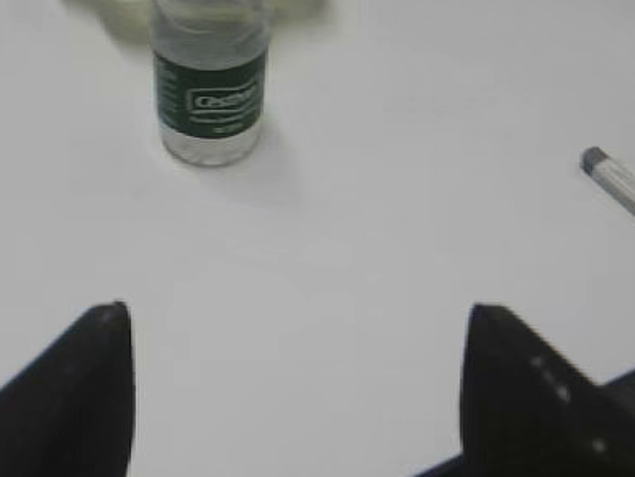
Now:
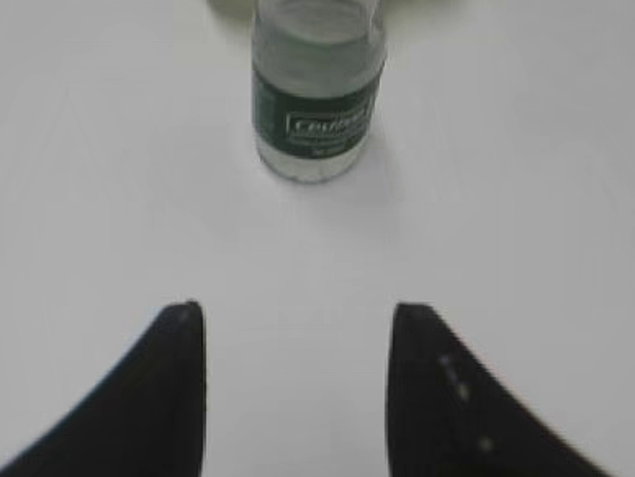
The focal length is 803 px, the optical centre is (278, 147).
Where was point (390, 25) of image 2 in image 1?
[272, 42]
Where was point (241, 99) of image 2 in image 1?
[143, 106]
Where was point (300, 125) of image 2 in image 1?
[200, 101]
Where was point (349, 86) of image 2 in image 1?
[241, 56]
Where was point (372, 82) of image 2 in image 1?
[260, 58]
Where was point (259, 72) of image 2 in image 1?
[160, 55]
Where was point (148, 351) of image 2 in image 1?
on the gripper
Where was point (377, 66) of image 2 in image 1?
[263, 43]
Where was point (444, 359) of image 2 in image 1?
on the gripper
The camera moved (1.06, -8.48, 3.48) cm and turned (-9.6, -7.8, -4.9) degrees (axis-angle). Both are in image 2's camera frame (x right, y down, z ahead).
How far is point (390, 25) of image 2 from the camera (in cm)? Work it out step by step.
Match in image 1: (272, 42)
Lens distortion: small
With the camera's turn undone = (272, 42) rotated by (9.6, 7.8, 4.9) degrees = (399, -96)
Shift in y = -96 - 25 = -121 px
Pixels from centre = -96 - 147 = -243 px
Depth = (focal length × move down - pixels from centre × move ahead) / shift = (803 × (-8.48) - (-243) × 3.48) / (-121) = (-6809.44 - (-845.64)) / (-121) = -5963.8 / (-121) = 49.3 cm
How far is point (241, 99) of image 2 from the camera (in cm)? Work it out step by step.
Match in image 1: (143, 106)
Lens distortion: small
With the camera's turn undone = (143, 106) rotated by (9.6, 7.8, 4.9) degrees = (262, -37)
Shift in y = -37 - 99 = -136 px
Pixels from centre = -37 - 147 = -184 px
Depth = (focal length × move down - pixels from centre × move ahead) / shift = (803 × (-8.48) - (-184) × 3.48) / (-136) = (-6809.44 - (-640.32)) / (-136) = -6169.12 / (-136) = 45.4 cm
